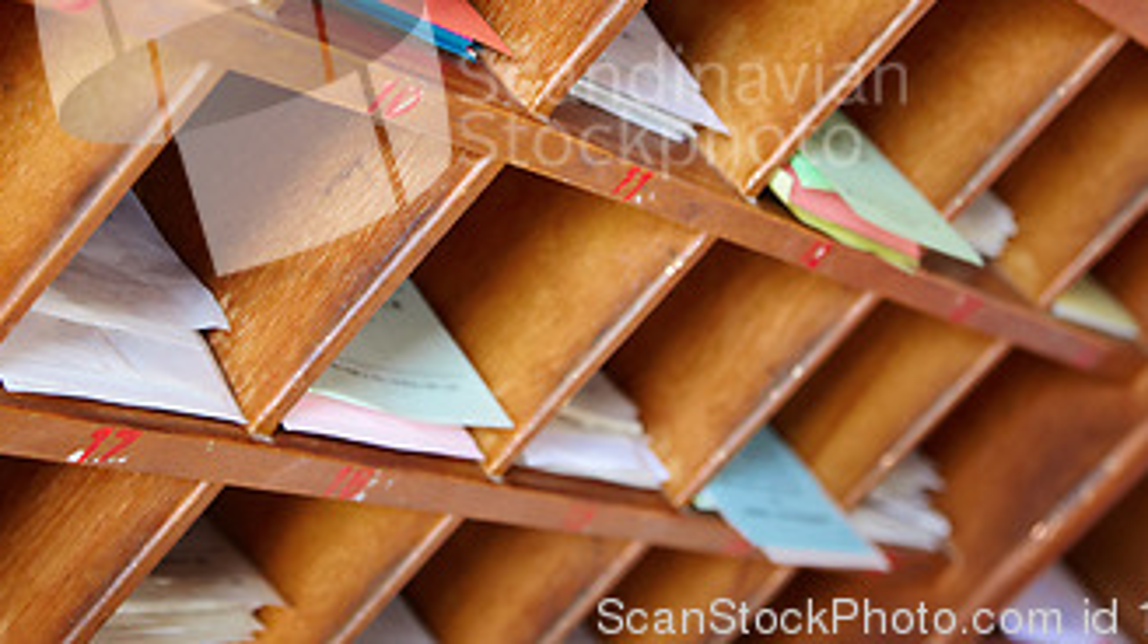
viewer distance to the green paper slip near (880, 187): 103.2 cm
